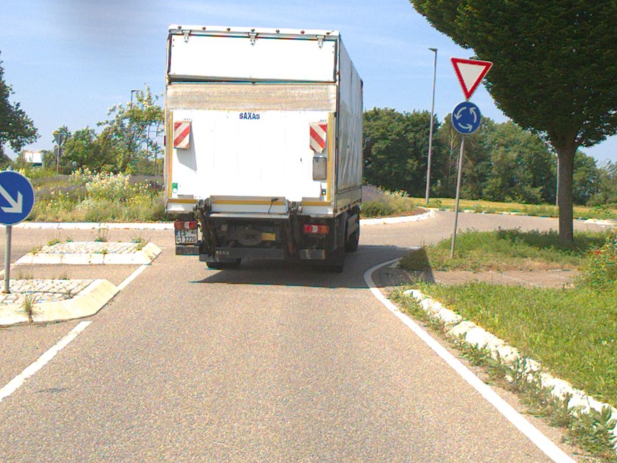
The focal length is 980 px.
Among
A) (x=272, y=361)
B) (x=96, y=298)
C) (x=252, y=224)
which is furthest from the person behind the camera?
(x=252, y=224)

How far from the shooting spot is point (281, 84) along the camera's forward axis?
13.9 meters

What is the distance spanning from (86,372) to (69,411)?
1.35 m

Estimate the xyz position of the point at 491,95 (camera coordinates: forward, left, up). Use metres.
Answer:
(20.29, -3.81, 2.70)

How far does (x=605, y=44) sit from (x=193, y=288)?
10.5 m

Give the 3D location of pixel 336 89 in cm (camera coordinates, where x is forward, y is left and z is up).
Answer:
(1383, -40, 193)

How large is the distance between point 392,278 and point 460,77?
4.70 m

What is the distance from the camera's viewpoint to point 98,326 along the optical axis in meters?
10.2

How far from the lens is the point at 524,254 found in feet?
63.9

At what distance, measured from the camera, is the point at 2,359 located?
27.3ft

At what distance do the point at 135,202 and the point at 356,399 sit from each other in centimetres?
2389

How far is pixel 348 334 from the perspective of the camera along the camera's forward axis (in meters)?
9.85

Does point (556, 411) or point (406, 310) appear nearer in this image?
point (556, 411)

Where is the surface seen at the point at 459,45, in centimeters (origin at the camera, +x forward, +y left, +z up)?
(2000, -310, 366)

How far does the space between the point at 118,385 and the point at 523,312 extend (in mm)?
4782

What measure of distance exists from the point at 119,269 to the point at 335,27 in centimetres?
556

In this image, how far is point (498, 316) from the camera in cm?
980

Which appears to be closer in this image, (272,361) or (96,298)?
(272,361)

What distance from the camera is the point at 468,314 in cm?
1033

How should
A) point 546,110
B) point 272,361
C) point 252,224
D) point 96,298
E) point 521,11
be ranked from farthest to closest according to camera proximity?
point 546,110, point 521,11, point 252,224, point 96,298, point 272,361

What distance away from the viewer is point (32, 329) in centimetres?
999

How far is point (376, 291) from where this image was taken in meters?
13.9

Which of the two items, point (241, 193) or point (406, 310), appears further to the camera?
point (241, 193)
